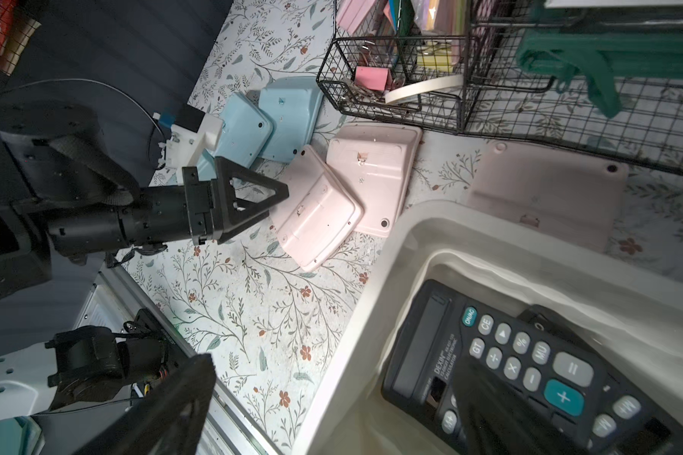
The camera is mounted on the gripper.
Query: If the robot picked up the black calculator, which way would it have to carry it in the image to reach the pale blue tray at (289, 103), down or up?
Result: up
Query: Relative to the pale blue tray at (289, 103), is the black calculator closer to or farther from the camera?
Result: closer
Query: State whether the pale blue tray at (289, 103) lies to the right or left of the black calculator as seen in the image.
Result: left
